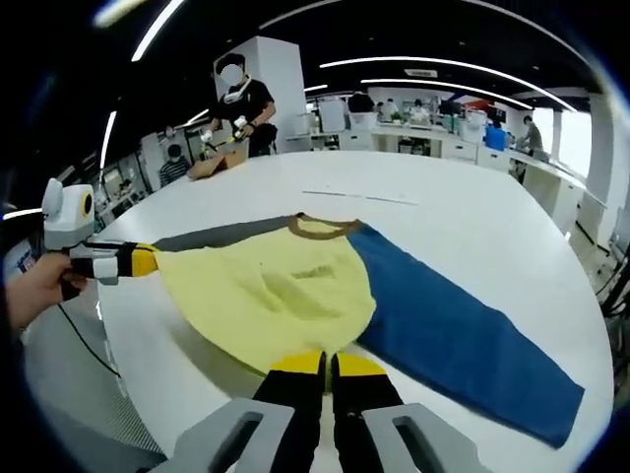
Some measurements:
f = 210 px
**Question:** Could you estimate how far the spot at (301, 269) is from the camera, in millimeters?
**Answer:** Around 278 mm

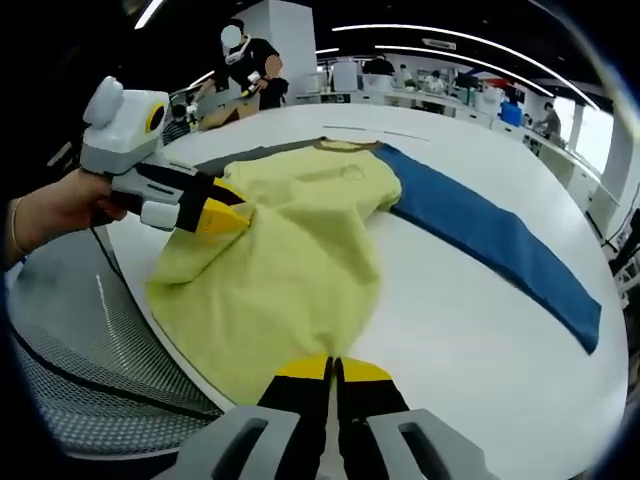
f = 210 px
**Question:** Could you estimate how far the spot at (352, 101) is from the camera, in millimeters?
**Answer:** Around 1983 mm

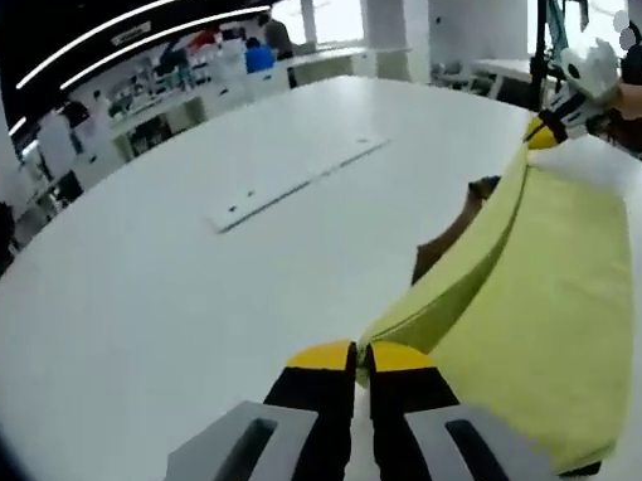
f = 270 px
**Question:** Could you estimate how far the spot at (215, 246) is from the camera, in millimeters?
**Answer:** Around 272 mm

